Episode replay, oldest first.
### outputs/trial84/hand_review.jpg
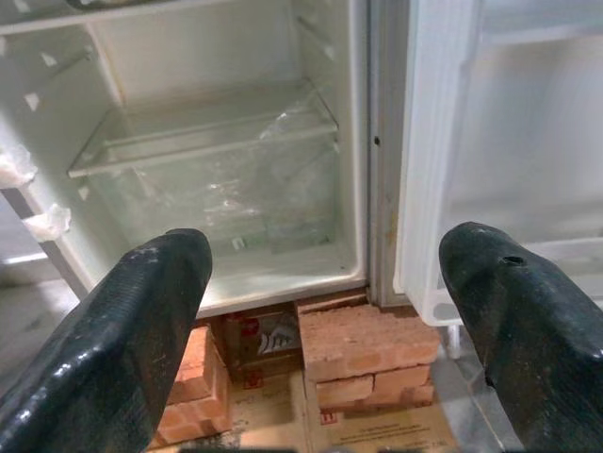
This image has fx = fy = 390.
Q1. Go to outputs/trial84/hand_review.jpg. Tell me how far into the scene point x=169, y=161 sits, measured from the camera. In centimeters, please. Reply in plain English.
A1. 54.8 centimeters from the camera.

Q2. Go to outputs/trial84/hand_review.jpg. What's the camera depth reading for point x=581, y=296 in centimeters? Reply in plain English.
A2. 6.4 centimeters or so.

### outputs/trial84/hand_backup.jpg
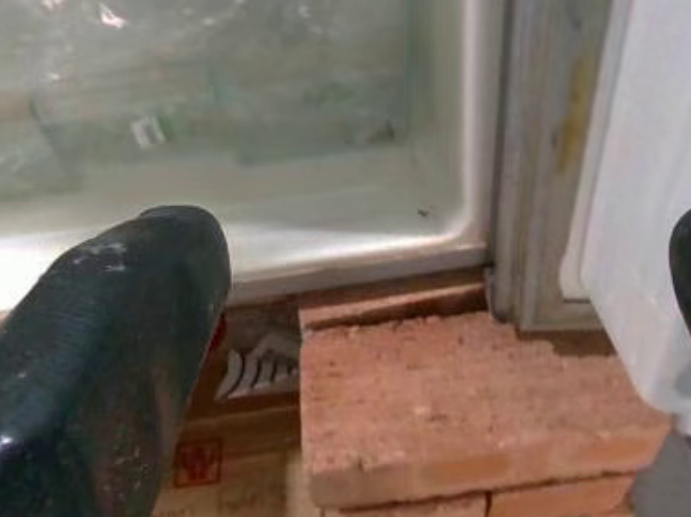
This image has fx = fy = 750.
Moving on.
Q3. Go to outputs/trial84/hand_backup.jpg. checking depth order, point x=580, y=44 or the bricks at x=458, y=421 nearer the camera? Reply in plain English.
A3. That would be point x=580, y=44.

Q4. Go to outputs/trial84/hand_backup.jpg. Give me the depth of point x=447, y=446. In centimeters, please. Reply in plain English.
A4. About 41.3 centimeters from the camera.

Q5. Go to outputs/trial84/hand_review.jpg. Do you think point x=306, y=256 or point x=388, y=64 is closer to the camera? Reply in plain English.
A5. Point x=388, y=64 is closer to the camera.

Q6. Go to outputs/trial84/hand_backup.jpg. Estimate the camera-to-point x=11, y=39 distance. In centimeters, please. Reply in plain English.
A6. 41.5 centimeters or so.

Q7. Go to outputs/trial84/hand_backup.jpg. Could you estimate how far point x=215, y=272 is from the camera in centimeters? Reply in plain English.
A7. Close to 9.8 centimeters.

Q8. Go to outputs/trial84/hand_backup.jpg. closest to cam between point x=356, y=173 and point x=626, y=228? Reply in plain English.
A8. Pretty sure it's point x=626, y=228.

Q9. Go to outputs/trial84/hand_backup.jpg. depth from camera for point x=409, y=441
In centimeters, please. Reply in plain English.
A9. 41.5 centimeters, roughly.

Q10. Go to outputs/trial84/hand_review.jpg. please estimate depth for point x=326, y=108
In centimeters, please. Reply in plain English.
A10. About 58.8 centimeters.

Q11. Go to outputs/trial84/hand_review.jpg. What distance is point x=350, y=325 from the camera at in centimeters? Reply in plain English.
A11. Its depth is about 61.2 centimeters.

